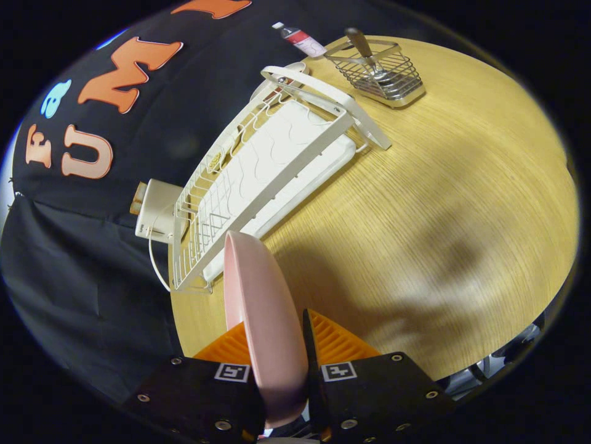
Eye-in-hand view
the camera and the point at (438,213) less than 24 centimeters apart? Yes.
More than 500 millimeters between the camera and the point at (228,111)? Yes.
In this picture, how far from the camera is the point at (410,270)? 14.4 centimeters.
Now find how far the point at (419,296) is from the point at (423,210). 8.4 centimeters.
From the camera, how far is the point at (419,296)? 12.9 centimeters.
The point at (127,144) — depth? 50.5 centimeters.
